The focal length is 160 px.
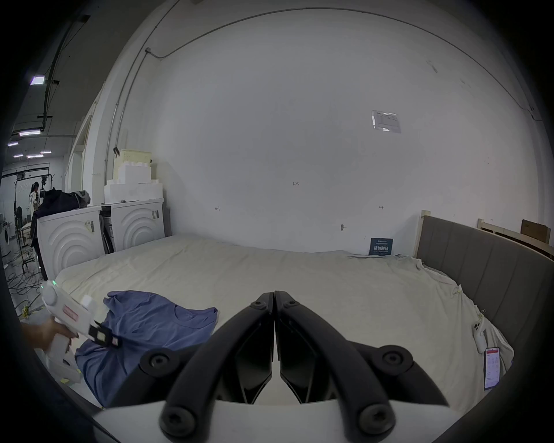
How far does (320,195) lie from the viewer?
3.531ft

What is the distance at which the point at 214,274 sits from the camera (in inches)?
27.98

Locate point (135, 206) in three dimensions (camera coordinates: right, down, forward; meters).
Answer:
(-1.162, -0.128, 1.011)

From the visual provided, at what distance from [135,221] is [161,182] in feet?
1.976

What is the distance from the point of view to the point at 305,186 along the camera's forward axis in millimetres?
1093

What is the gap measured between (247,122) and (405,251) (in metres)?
1.549

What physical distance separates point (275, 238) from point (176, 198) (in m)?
1.057

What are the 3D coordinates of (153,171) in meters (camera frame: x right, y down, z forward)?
(-1.402, -0.570, 1.460)

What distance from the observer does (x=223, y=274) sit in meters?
0.720

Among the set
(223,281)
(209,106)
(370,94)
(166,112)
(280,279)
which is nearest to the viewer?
(223,281)

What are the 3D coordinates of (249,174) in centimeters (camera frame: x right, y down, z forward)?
(-20.8, -35.6, 118.0)

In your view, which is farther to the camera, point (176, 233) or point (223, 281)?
point (176, 233)

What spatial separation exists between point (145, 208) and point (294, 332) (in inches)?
61.57

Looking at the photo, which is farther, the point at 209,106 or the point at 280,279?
the point at 209,106

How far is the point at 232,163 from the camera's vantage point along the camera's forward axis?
3.945ft

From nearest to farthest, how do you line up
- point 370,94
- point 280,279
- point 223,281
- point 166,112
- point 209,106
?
point 223,281
point 280,279
point 370,94
point 209,106
point 166,112

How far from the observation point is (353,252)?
3.518ft

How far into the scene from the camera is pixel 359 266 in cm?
82.2

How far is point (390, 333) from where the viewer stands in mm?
332

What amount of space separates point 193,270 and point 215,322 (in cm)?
38.9

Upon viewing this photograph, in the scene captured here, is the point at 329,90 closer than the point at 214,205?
Yes

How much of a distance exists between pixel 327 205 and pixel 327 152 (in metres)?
0.363

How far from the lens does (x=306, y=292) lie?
604 millimetres
